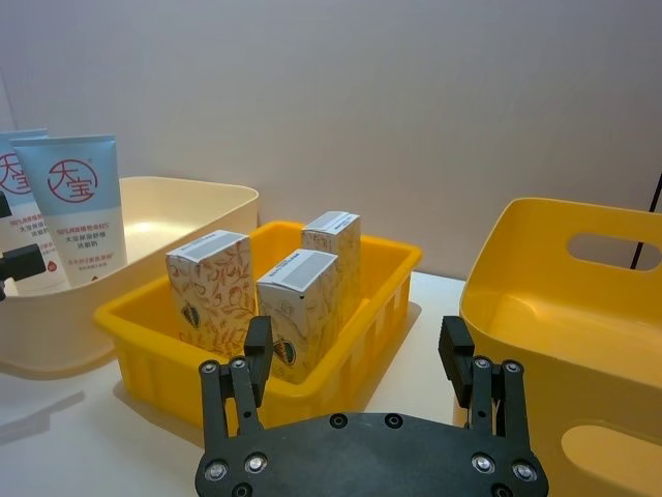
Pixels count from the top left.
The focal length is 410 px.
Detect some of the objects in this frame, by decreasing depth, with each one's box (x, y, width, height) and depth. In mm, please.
1. yellow plastic basket: [461, 199, 201, 298], 397 mm
2. blue white squeeze tube: [0, 129, 68, 166], 385 mm
3. blue white squeeze tube: [11, 136, 115, 151], 356 mm
4. small patterned box: [302, 211, 59, 115], 350 mm
5. small patterned box: [167, 231, 88, 126], 308 mm
6. yellow plastic basket: [95, 222, 327, 205], 270 mm
7. small patterned box: [258, 250, 81, 133], 253 mm

